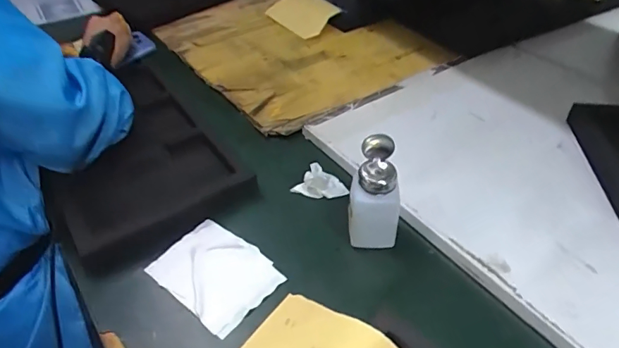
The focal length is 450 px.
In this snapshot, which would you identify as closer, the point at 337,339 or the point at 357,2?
the point at 337,339

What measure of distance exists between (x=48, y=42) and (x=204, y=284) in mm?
314

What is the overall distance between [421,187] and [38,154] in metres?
0.461

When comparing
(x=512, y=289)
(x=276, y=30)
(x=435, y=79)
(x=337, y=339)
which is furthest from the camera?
(x=276, y=30)

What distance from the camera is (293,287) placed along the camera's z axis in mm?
497

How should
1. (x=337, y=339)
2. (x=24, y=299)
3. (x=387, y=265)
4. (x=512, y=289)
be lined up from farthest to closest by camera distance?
(x=24, y=299)
(x=387, y=265)
(x=512, y=289)
(x=337, y=339)

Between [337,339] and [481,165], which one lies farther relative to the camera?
[481,165]

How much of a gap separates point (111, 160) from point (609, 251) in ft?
1.974

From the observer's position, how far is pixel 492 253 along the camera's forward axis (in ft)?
1.645

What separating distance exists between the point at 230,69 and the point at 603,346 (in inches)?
25.27

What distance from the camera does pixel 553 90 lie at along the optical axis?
0.844 m

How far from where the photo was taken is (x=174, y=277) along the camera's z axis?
0.497 metres

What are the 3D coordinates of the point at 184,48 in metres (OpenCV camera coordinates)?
(-0.227, -0.228, 0.816)

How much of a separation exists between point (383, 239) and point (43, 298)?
1.468 feet

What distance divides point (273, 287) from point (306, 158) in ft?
0.796

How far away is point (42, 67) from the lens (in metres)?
0.469

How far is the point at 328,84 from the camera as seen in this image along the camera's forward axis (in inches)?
30.12

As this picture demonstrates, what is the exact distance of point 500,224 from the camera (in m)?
0.545

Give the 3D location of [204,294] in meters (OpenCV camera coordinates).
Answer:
(-0.112, 0.128, 0.481)

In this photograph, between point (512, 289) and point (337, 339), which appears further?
point (512, 289)

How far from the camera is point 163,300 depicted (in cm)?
47.9

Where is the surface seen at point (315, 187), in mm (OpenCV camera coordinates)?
(8, 18, 588)

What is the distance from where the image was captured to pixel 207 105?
0.708m
